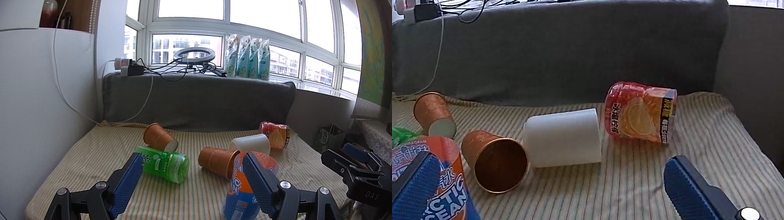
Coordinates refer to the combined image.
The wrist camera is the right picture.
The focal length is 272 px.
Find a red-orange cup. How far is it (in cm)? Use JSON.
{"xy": [641, 118], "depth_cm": 33.9}
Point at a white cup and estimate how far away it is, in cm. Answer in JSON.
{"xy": [563, 138], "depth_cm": 31.8}
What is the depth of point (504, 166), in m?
0.334
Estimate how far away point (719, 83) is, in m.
0.492
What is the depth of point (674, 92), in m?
0.336
